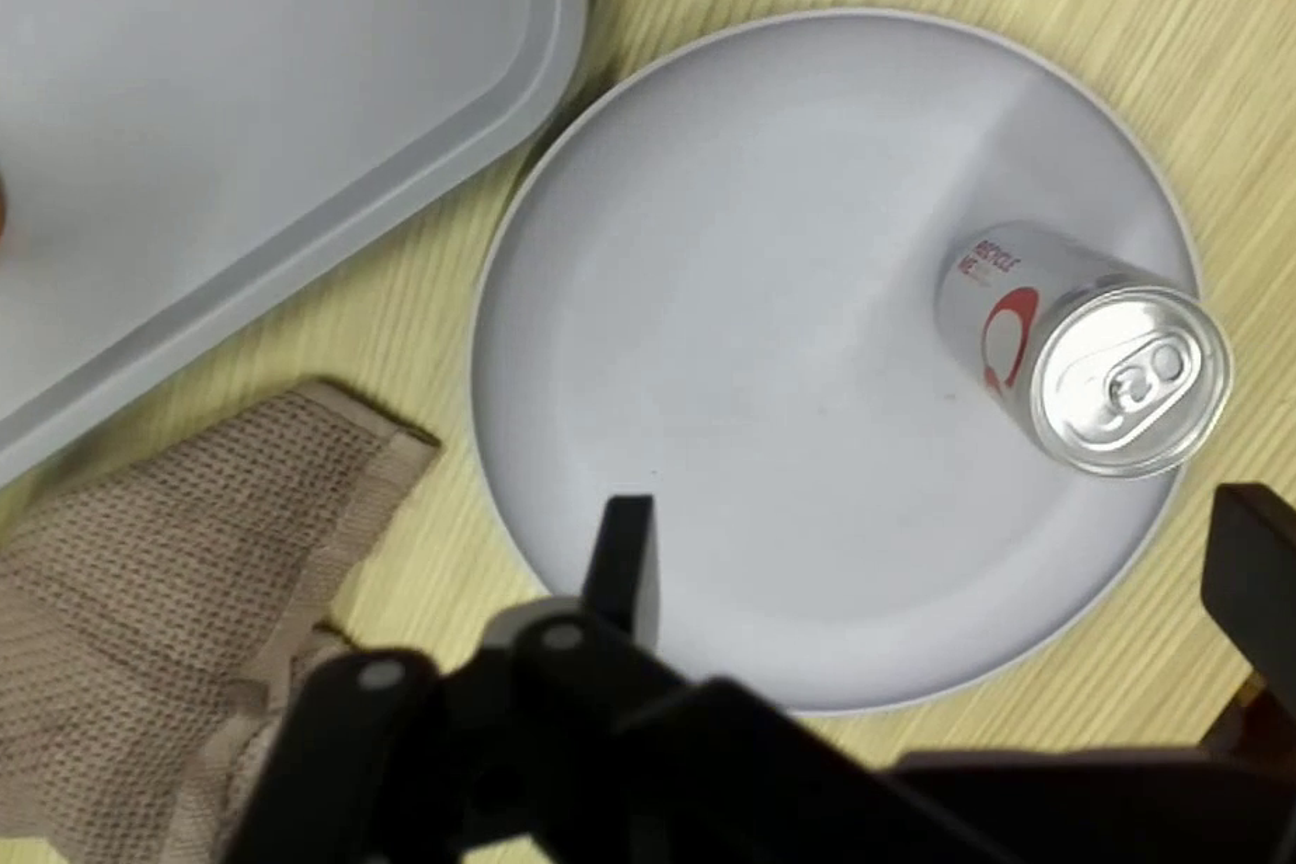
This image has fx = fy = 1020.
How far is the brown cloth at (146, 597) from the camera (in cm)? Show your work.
Real span ≈ 18.4 cm
Opposite edges: (7, 836), (260, 402)
Apparent span = sqrt((260 - 7)^2 + (836 - 402)^2) = 502 px
Depth = focal length * real span / apparent span = 1020 * 18.4 / 502 = 37.4 cm
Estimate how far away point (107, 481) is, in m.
0.352
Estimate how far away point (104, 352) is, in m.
0.366
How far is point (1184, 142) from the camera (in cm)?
35.7
